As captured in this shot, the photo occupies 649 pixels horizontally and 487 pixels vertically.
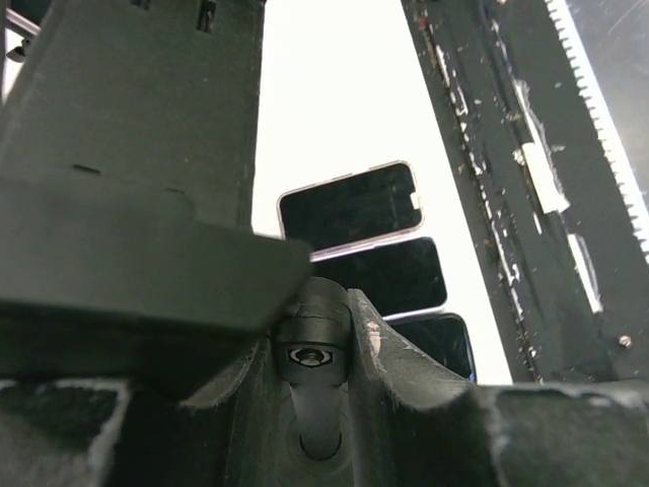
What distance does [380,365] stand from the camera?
3.32 inches

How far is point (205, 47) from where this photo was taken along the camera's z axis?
0.218 feet

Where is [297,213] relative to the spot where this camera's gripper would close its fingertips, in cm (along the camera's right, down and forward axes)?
(-2.6, -5.1, 32.6)

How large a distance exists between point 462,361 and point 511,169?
189 millimetres

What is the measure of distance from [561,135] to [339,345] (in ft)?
1.334

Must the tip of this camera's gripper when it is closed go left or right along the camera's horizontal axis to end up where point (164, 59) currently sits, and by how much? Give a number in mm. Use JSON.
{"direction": "left", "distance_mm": 20}

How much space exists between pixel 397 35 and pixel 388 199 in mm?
187

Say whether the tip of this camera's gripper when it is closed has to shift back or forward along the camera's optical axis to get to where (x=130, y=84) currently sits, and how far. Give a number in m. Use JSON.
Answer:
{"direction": "back", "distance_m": 0.091}

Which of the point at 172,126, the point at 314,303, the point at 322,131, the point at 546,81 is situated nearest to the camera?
the point at 172,126

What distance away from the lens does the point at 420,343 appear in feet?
1.363

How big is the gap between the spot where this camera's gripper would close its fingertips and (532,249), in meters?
0.326

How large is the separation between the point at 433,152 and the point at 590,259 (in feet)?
0.577

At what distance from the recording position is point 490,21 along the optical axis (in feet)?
1.475

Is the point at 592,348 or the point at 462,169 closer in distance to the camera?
the point at 592,348

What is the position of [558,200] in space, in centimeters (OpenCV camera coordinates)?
(21.7, -4.0, 40.7)

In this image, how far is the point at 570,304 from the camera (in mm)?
392

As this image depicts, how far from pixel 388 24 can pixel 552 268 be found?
0.310 m

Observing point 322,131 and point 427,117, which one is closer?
point 427,117

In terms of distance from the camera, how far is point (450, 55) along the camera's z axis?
0.459m

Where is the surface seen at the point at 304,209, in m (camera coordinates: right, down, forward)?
(-0.021, -0.036, 0.473)

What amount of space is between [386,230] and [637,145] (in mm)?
237

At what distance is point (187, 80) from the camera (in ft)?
0.205

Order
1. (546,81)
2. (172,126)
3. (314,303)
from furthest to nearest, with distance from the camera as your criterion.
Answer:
(546,81)
(314,303)
(172,126)

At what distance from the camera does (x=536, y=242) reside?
16.07 inches

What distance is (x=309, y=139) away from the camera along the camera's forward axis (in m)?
0.492

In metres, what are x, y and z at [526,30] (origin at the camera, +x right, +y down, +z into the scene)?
(0.202, -0.212, 0.437)
